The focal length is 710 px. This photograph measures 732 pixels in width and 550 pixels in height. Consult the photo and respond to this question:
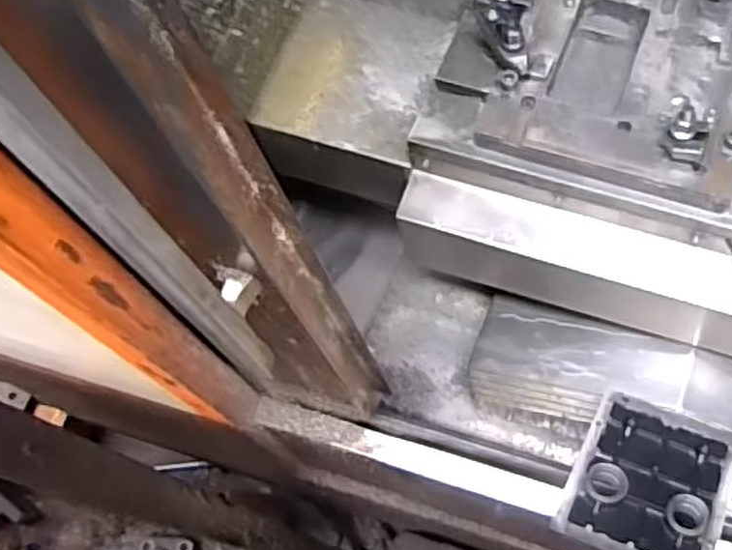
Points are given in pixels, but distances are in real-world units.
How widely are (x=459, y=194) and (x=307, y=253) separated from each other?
352 mm

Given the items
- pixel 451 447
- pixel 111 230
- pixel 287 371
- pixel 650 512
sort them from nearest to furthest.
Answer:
1. pixel 111 230
2. pixel 650 512
3. pixel 287 371
4. pixel 451 447

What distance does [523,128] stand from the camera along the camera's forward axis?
0.922 m

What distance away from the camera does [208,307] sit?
630 millimetres

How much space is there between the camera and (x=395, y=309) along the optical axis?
129.2 cm

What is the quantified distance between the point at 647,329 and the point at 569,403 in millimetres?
165

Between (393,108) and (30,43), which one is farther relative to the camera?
(393,108)

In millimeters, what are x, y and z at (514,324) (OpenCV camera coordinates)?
(238, 78, 1110)

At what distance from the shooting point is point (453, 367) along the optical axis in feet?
4.047

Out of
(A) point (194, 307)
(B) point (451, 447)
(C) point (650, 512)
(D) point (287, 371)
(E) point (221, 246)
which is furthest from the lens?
(B) point (451, 447)

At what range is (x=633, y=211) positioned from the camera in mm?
874

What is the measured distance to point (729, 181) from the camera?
826 mm

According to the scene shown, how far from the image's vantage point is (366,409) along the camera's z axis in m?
0.986

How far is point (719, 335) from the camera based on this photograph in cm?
97.5

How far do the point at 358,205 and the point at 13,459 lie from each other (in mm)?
966

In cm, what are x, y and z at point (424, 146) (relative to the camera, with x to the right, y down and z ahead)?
(8.4, -16.2, 97.2)

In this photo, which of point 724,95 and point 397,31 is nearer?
point 724,95

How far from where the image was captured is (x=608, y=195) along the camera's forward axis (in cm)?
88.6

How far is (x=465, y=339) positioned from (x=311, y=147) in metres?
0.405

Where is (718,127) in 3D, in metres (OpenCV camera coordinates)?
(0.441, -0.187, 0.855)

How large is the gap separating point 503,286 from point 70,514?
0.693m

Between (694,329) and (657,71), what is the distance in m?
0.359

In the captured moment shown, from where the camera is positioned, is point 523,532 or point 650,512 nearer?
point 650,512
